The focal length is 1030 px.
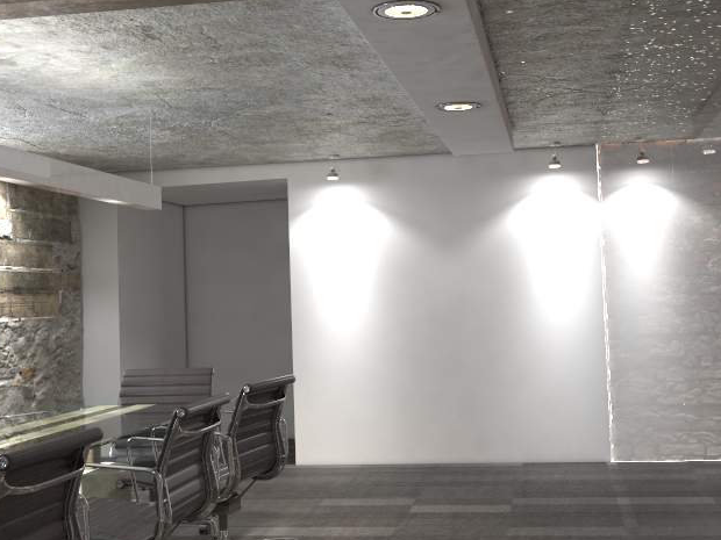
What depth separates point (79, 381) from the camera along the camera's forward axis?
7.57 meters

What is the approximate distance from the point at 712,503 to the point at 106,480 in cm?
271

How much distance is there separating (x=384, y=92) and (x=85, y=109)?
1513 millimetres

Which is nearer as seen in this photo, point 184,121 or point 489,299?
point 184,121

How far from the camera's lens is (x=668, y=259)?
2798 millimetres

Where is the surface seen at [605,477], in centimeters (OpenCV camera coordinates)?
(150, 128, 633)

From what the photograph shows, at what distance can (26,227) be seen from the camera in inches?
271

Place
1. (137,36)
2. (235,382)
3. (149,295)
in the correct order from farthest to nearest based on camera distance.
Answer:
1. (235,382)
2. (149,295)
3. (137,36)

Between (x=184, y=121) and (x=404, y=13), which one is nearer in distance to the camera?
(x=404, y=13)

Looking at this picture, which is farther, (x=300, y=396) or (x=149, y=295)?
(x=149, y=295)

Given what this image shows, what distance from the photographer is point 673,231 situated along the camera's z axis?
2629mm

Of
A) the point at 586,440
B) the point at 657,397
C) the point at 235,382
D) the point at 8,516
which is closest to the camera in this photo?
the point at 8,516

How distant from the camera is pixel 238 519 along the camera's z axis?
556 centimetres

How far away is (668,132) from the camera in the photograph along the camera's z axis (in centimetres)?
265

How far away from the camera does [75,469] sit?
108 inches

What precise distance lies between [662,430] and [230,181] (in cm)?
479

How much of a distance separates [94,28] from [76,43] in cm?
24

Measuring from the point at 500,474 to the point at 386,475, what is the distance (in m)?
0.74

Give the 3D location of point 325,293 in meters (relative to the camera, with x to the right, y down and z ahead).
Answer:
(-0.25, 0.16, 7.31)

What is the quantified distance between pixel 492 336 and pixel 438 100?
2.88 metres

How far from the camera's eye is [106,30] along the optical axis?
374 centimetres

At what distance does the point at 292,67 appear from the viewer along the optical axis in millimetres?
4402

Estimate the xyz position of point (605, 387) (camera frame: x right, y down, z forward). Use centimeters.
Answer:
(165, 79, 693)
